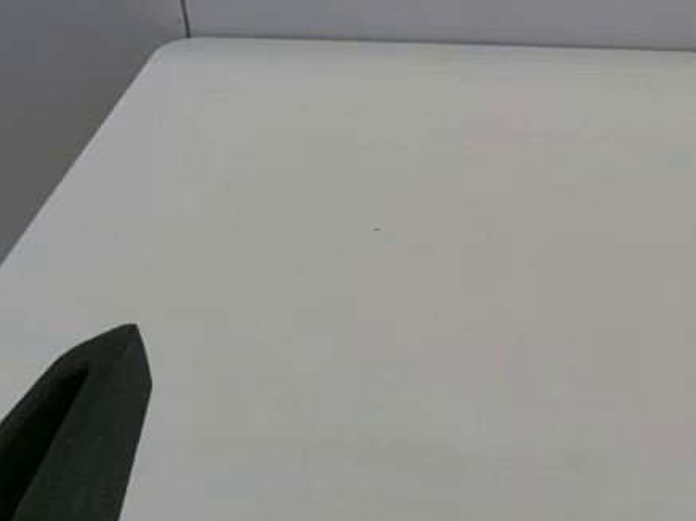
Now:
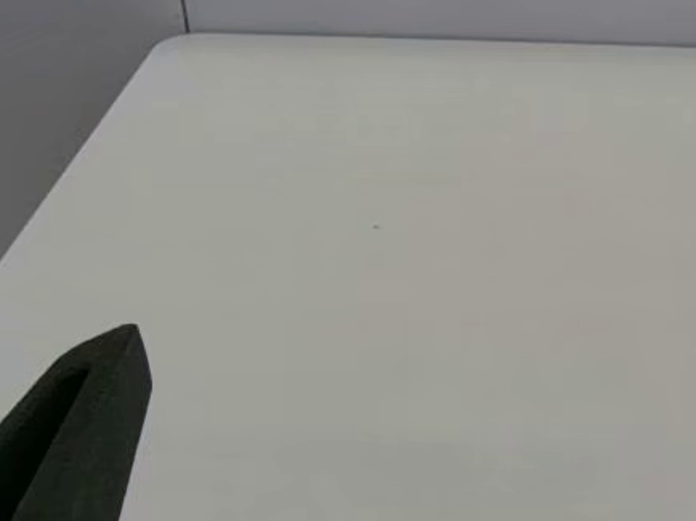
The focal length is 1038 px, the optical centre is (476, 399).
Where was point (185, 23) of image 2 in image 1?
[185, 27]
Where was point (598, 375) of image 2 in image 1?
[596, 377]
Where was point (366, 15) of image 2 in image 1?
[365, 19]
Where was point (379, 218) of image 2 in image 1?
[378, 221]
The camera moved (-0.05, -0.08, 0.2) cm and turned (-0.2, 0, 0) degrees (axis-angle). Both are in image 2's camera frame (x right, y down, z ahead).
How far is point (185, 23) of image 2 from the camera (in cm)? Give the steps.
Match in image 1: (185, 27)
Lens distortion: small
With the camera's turn undone = (185, 27) rotated by (0.2, 0, 0) degrees = (185, 23)
Shift in x = 185 - 185 = 0 px, too small to triangulate
Estimated depth ≈ 70.7 cm
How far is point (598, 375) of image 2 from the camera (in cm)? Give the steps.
Match in image 1: (596, 377)
Lens distortion: small
With the camera's turn undone = (596, 377) rotated by (0.2, 0, 0) degrees = (596, 373)
Shift in x = 596 - 598 = -2 px, too small to triangulate
Estimated depth ≈ 44.0 cm
